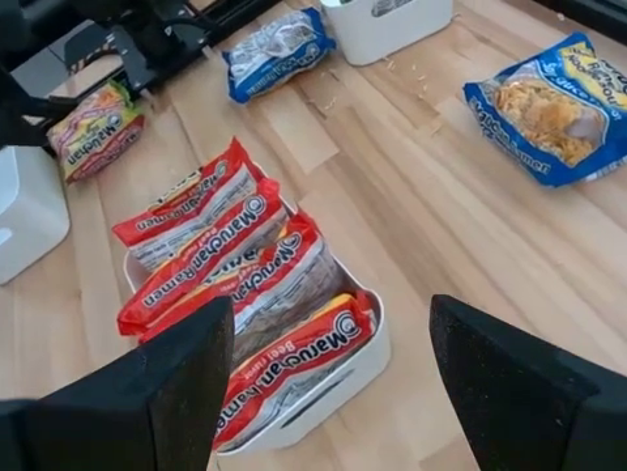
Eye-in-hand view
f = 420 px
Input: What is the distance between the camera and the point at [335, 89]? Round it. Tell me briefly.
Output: Looks like 0.48 metres.
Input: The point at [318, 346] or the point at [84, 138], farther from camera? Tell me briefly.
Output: Farther: the point at [84, 138]
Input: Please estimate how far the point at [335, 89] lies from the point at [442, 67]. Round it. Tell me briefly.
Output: About 0.12 metres, straight-line.
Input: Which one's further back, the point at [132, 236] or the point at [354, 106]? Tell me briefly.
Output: Looks like the point at [354, 106].
